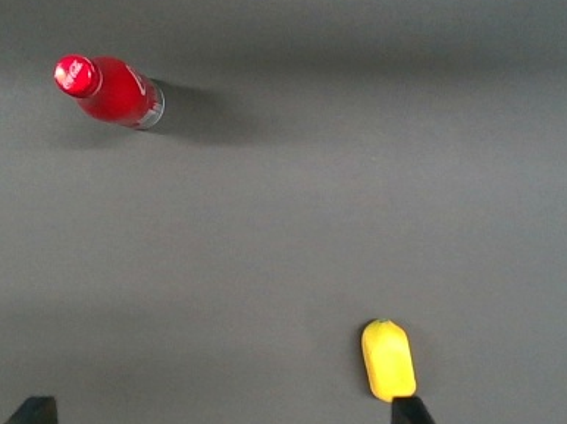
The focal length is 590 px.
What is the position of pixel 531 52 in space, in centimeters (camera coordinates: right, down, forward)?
(25.0, -16.3, 60.5)

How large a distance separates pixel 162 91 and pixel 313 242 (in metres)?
0.223

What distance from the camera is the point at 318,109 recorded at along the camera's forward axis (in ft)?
1.980

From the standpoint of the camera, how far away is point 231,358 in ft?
2.061

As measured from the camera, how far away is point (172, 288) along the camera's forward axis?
0.618 metres

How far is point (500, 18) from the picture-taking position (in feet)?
1.969

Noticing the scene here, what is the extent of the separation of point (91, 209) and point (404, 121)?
339 millimetres

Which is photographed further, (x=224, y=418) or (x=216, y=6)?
(x=224, y=418)

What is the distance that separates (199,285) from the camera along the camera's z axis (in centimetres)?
61.8

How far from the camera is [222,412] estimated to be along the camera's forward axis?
635mm

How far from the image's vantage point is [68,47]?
0.589 meters

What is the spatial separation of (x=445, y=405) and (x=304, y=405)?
15.3cm

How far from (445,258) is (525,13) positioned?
10.26 inches

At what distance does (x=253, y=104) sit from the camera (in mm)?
600

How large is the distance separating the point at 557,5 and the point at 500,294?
0.985 feet

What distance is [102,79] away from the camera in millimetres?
420

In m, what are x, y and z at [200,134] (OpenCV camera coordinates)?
(-0.086, -0.081, 0.601)

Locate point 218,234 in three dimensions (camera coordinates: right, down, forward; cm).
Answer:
(-6.9, 2.3, 61.4)

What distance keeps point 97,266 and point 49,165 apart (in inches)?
4.63
